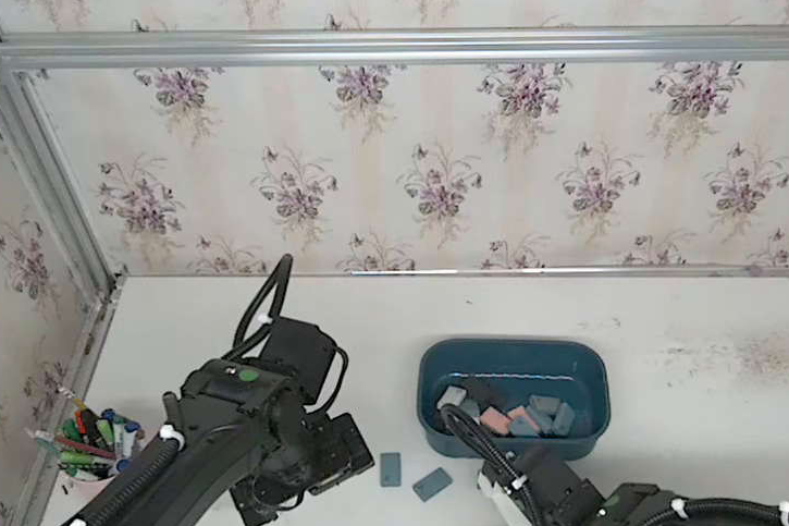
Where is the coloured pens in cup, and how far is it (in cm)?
(84, 439), 89.8 cm
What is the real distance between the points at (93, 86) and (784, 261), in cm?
103.1
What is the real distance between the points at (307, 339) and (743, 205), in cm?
77.0
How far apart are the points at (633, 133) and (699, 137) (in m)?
0.092
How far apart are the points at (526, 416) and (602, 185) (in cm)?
36.9
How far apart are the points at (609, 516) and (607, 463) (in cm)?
33.4
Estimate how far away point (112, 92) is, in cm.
102.0
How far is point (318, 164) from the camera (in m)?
1.119
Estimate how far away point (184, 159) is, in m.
1.097
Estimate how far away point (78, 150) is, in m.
1.081
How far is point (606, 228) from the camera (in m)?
1.220
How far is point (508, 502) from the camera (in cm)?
74.6
